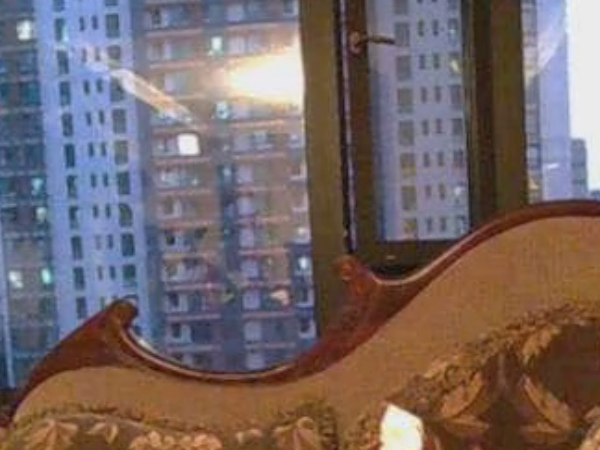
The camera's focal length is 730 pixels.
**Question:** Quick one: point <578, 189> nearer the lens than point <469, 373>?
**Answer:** Nope.

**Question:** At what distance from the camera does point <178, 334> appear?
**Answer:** 252 cm.

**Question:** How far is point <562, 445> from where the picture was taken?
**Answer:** 123 cm.

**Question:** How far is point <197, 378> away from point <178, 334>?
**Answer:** 88 cm.

